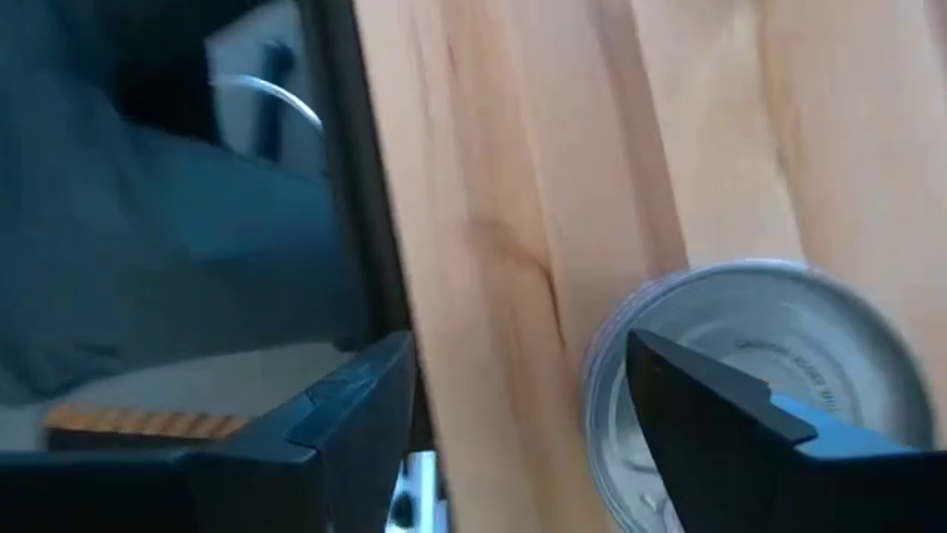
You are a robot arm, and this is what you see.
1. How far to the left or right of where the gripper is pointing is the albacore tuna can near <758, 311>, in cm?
right by 6.4 cm
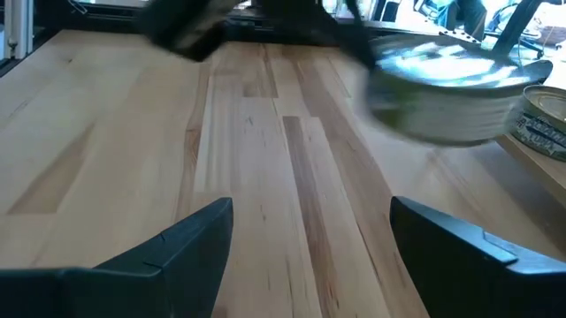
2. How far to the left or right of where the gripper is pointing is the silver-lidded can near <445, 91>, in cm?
right by 6.2 cm
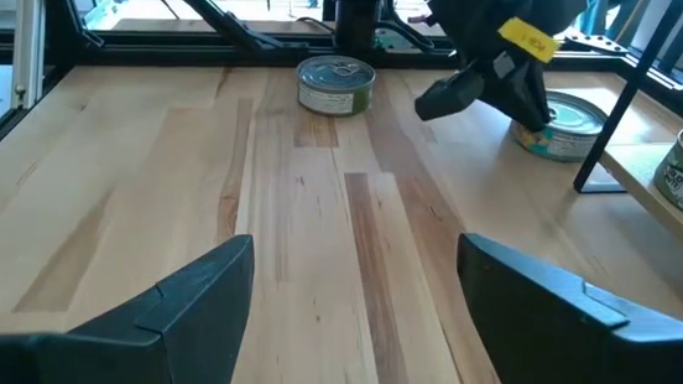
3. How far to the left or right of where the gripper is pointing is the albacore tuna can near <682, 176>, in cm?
right by 22.8 cm
